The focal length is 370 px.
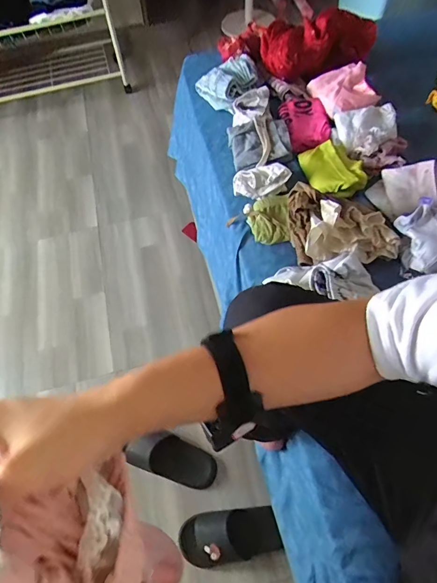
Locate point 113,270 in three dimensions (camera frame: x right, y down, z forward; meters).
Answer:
(-0.366, -0.074, 1.302)

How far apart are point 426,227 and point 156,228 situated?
954 millimetres

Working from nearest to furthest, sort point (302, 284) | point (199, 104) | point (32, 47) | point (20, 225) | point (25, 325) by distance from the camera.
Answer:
point (302, 284) < point (199, 104) < point (25, 325) < point (20, 225) < point (32, 47)

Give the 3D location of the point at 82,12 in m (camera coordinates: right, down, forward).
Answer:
(-0.559, -1.142, 1.529)

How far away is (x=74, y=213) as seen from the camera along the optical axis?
1.437 m

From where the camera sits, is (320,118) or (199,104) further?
(199,104)

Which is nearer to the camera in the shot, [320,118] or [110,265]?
[320,118]

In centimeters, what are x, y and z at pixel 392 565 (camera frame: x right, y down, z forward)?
(22.8, 35.9, 48.9)

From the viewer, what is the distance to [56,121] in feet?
6.000

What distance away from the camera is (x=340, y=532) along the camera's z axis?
525 mm

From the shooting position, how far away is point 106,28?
1611 mm

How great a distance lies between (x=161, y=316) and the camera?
1207 mm

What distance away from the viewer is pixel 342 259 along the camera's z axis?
2.212 ft

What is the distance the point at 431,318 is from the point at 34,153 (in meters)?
1.817

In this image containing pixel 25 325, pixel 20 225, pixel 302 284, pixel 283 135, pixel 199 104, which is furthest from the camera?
pixel 20 225

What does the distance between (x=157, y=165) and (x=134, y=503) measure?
128.3cm

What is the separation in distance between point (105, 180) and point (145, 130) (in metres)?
0.402

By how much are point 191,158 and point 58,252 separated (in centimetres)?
62.4

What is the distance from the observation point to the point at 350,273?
2.215ft

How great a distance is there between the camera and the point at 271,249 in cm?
75.1

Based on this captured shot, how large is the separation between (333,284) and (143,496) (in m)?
0.736

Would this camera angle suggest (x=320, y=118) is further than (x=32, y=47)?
No

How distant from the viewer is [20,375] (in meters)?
1.149
